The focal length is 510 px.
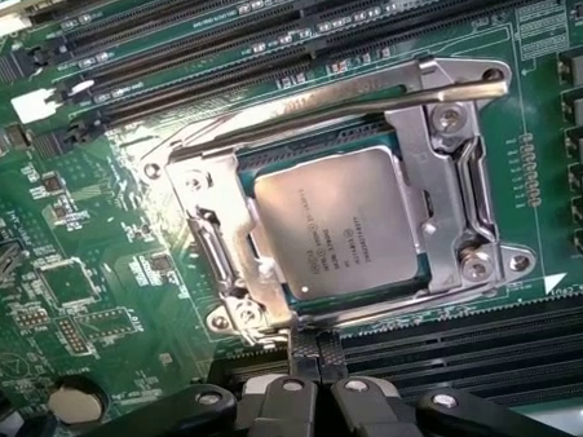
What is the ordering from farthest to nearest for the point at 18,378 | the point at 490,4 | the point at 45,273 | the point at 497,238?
the point at 18,378
the point at 45,273
the point at 497,238
the point at 490,4

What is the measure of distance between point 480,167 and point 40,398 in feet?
0.590

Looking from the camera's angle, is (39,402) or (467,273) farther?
(39,402)

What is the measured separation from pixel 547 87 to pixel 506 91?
0.035 ft

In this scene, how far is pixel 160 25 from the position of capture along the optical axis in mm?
124

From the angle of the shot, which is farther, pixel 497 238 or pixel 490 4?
pixel 497 238

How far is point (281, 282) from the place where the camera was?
0.154 meters

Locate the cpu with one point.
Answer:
[340, 220]

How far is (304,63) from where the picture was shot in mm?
127

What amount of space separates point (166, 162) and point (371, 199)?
2.32 inches

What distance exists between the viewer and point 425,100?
0.417 feet

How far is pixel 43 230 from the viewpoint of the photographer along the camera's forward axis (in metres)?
0.160

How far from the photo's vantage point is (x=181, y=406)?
3.88 inches

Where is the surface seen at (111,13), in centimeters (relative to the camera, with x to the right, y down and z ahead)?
(-4.5, -5.1, 12.3)

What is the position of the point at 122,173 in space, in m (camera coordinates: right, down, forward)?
(-0.050, -0.013, 0.148)

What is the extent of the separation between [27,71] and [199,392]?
0.084 meters

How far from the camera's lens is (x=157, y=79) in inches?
5.18

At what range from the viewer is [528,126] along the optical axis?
13.4 cm
